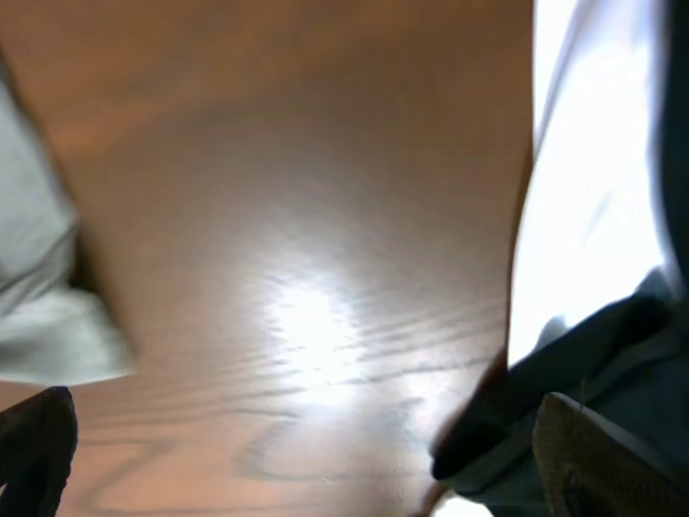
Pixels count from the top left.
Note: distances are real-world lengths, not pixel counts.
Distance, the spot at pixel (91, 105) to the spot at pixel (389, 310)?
They're about 0.181 m apart.
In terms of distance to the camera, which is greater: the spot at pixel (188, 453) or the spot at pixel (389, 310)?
The farther one is the spot at pixel (188, 453).
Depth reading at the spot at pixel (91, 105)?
Roughly 0.217 m.
